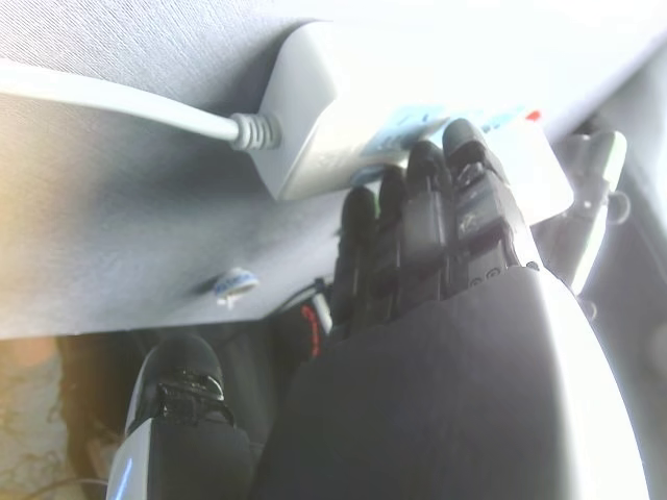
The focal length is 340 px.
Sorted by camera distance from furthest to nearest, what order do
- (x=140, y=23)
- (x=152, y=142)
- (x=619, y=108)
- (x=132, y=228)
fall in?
(x=619, y=108) → (x=132, y=228) → (x=152, y=142) → (x=140, y=23)

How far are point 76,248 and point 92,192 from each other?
0.047m

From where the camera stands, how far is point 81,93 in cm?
8.7

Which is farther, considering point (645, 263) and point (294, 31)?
point (645, 263)

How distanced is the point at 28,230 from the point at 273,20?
131 millimetres

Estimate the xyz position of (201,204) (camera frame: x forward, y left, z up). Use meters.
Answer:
(0.190, 0.086, 0.034)

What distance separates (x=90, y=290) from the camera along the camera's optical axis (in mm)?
214

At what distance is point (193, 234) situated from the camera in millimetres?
219

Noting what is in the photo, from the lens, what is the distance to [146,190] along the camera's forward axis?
155mm

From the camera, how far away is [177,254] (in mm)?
233

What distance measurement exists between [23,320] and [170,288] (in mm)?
94

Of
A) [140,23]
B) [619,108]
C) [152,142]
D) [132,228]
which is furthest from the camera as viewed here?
[619,108]

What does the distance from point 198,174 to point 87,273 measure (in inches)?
3.82

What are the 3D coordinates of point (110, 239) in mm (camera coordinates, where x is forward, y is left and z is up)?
(176, 127, 14)

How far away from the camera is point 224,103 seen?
0.422ft

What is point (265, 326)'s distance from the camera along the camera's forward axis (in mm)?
768

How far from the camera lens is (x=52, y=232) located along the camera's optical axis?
0.488ft

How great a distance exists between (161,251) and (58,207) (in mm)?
80

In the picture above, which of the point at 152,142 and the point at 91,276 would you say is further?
the point at 91,276

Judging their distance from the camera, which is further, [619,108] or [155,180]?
[619,108]

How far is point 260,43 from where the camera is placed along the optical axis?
0.371 ft

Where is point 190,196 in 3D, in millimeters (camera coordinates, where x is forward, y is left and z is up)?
(176, 86, 36)
